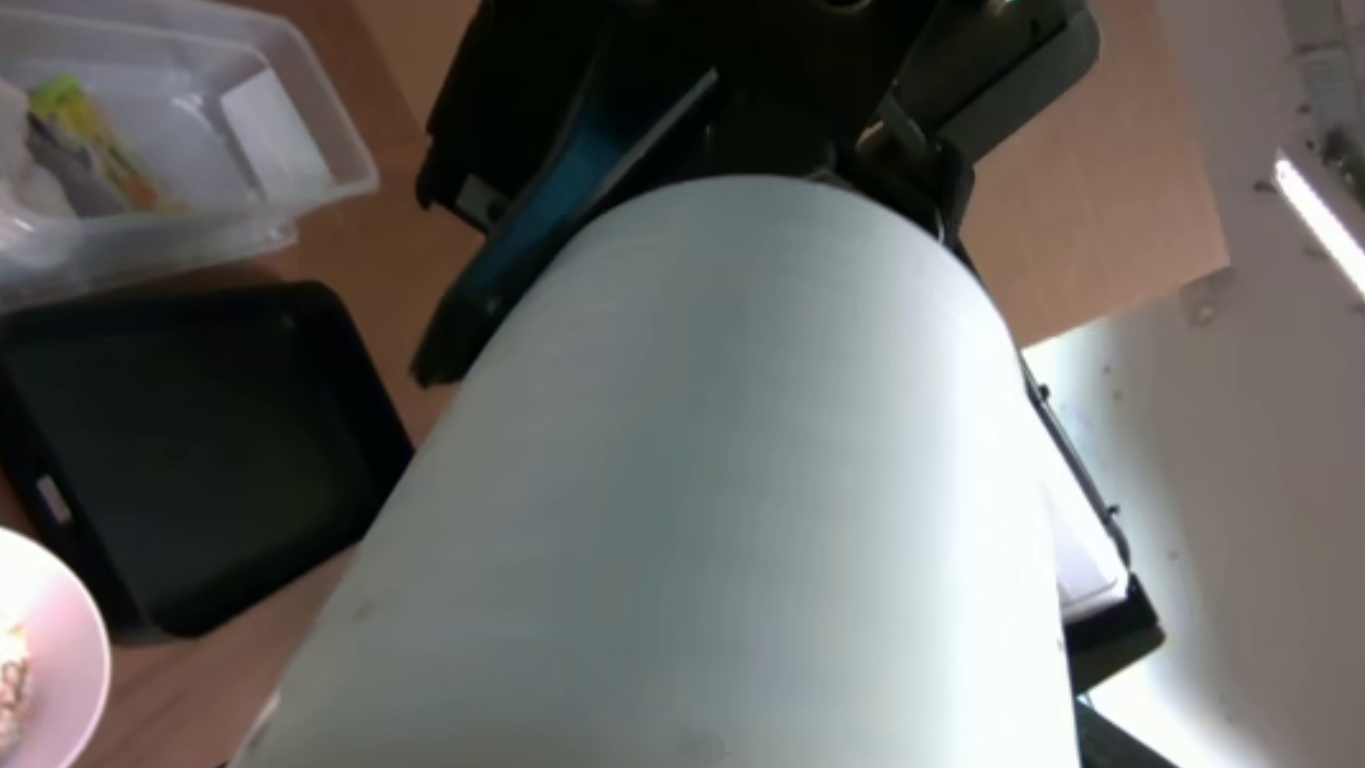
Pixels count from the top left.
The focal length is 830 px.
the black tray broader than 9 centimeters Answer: yes
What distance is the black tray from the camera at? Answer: 51.9 centimeters from the camera.
